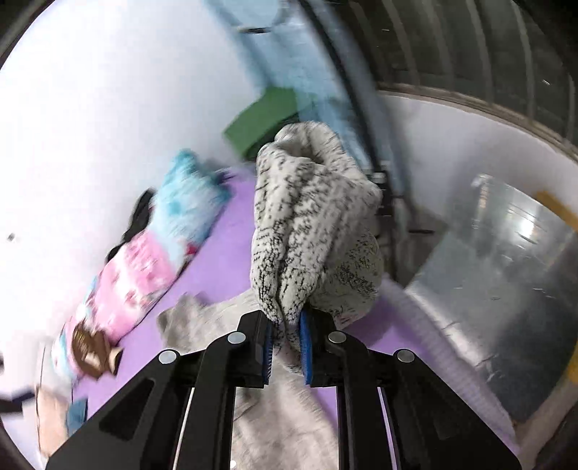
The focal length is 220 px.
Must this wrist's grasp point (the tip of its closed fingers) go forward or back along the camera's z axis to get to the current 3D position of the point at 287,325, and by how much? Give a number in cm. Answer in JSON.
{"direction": "back", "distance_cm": 3.0}

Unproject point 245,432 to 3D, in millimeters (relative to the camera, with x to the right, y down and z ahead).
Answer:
(-89, 428, 366)

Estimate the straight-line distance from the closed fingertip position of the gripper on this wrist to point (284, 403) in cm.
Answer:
36.0

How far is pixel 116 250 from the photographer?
1006mm

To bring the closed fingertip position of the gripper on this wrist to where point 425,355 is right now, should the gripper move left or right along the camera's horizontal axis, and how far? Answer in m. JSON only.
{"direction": "right", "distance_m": 0.213}

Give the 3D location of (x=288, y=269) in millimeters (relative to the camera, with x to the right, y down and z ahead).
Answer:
(2, 11, 96)

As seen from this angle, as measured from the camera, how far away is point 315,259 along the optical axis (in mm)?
94

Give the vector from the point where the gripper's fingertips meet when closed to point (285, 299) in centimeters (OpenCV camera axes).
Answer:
(0.0, -1.2, -3.2)

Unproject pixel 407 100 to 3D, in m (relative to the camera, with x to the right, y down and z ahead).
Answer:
(0.401, -0.465, 0.541)

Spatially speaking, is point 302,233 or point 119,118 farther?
point 119,118

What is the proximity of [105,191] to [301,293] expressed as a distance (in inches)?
48.27

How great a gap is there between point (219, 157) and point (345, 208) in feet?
3.668

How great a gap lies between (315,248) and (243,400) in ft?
1.523

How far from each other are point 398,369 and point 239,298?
55.5 cm

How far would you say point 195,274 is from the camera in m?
0.779

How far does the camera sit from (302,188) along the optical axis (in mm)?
97

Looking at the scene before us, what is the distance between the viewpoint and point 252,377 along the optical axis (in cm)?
6.9

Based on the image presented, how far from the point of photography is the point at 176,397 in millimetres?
55

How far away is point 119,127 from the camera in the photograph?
2.419ft

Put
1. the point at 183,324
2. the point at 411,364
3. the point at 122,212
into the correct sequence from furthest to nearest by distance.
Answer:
the point at 122,212
the point at 183,324
the point at 411,364

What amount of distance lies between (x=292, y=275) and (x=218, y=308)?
22.55 inches

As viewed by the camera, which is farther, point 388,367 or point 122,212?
point 122,212

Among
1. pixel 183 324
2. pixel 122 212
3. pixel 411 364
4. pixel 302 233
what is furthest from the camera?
pixel 122 212

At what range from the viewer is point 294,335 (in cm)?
10.1

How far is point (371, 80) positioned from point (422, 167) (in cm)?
37.3

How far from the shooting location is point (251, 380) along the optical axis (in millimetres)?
69

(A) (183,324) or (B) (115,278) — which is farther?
(B) (115,278)
